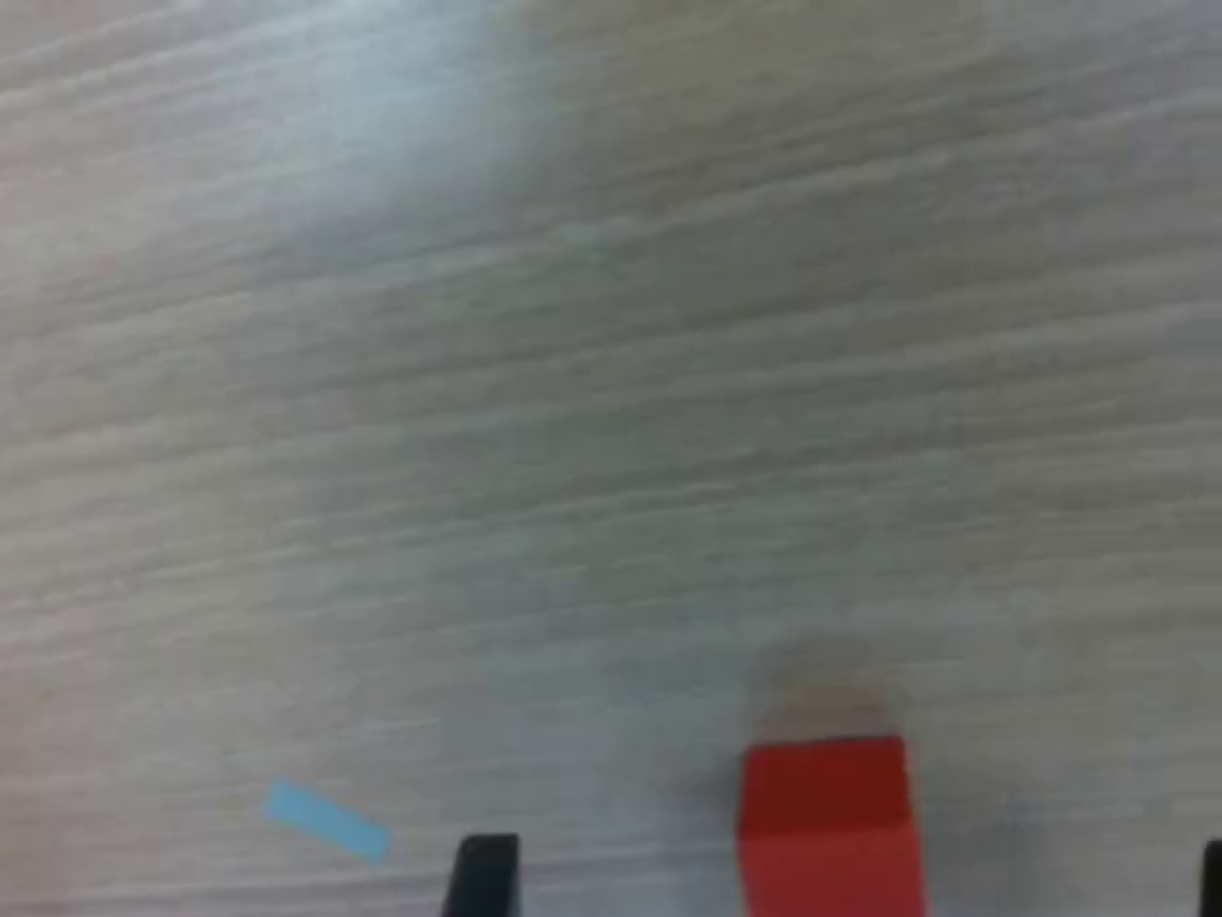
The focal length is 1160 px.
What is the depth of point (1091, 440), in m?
0.170
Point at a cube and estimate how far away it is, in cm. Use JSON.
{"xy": [829, 845], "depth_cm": 16.5}
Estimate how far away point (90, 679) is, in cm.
21.0
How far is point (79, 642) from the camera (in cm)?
20.8
